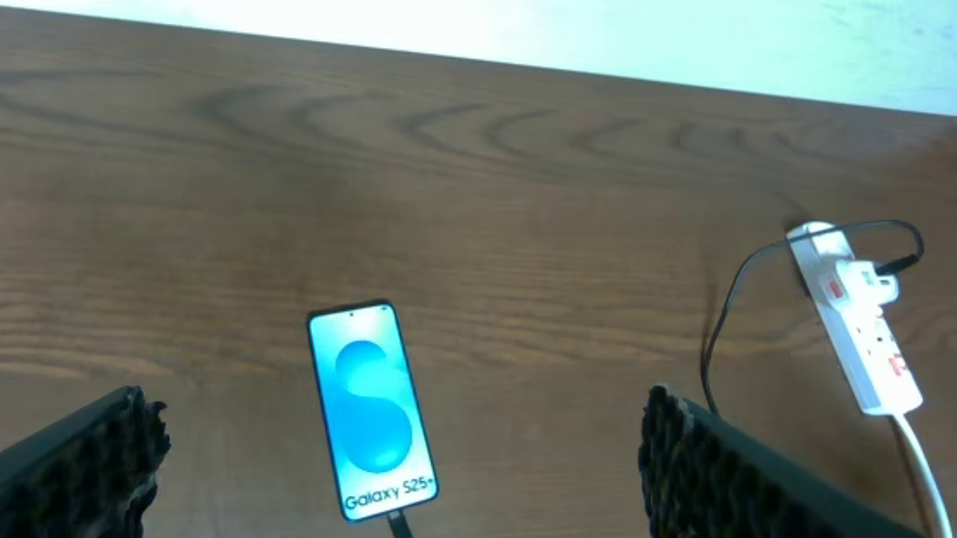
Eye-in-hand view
In the approach direction, what's the distance between the fingertips and the phone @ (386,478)?
1. 22.4cm
2. 32.5cm
1.
The phone - up or down from the gripper's centerline in the wrist image?
1. down
2. up
1.
left shift needed to align gripper with the phone?
1. No
2. Yes
2.
